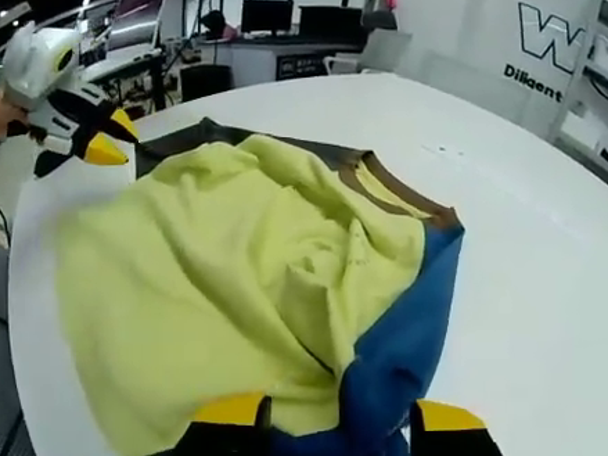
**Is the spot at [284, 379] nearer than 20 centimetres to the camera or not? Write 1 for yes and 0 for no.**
1

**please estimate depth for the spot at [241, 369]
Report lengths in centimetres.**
Roughly 14.9 centimetres.

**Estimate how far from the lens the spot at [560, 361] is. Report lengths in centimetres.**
Maybe 14.6 centimetres.

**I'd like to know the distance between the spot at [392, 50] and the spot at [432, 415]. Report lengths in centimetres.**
Just about 233.1 centimetres.

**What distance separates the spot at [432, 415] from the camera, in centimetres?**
I'd estimate 7.7 centimetres.

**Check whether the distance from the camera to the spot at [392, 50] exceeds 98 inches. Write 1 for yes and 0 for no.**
0

